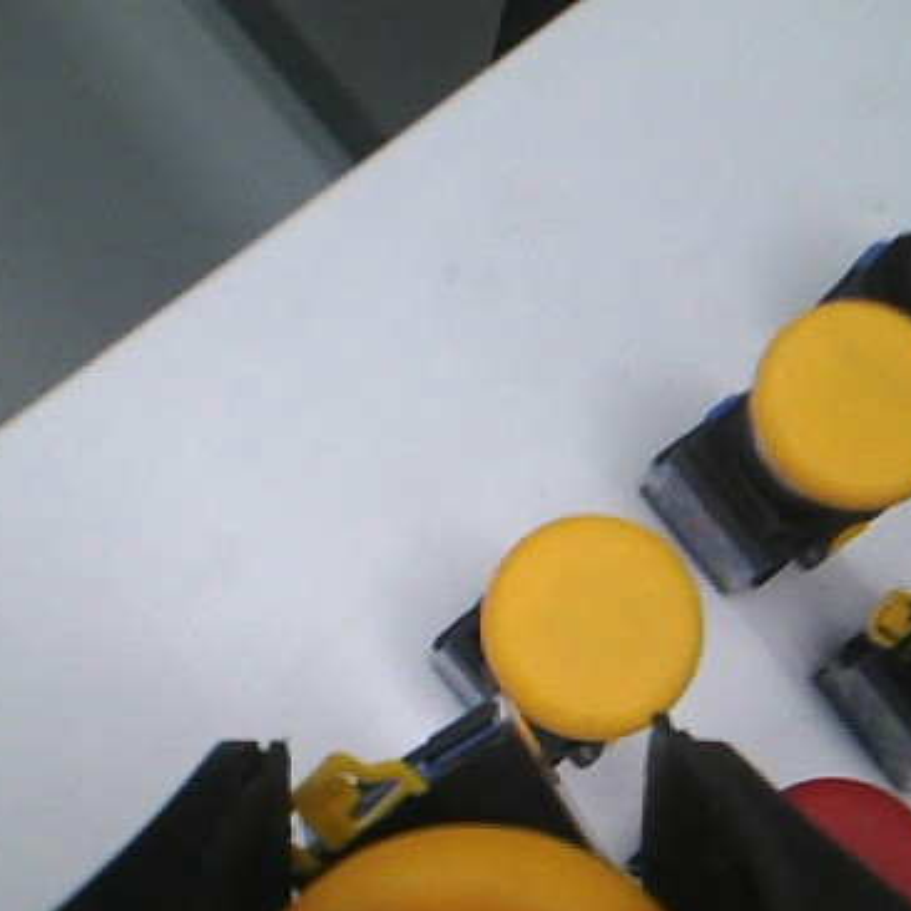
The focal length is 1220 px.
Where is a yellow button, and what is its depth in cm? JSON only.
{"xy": [591, 608], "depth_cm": 20.4}
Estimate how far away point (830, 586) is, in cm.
29.1
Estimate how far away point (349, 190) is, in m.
0.298
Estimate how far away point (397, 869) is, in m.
0.101
